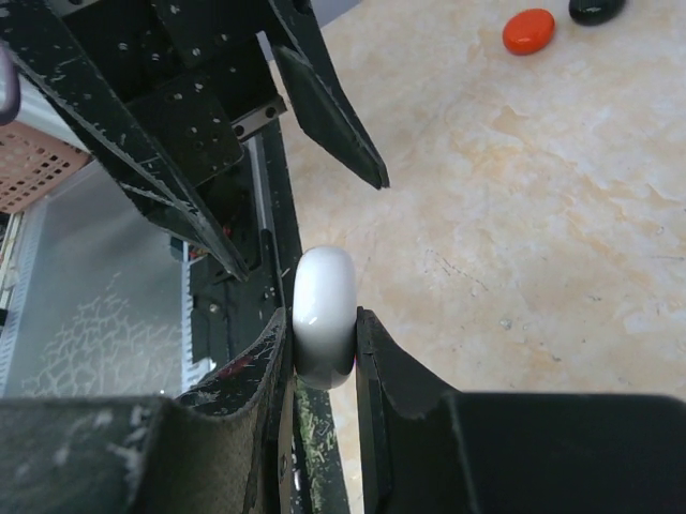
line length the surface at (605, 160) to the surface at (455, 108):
158 millimeters
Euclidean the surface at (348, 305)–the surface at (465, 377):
235 millimeters
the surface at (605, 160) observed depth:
346 millimeters
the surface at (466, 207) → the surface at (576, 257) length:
103 millimeters
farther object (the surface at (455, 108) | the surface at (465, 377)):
The surface at (455, 108)
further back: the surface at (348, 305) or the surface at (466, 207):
The surface at (466, 207)
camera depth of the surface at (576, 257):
326 millimeters
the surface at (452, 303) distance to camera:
357 millimeters
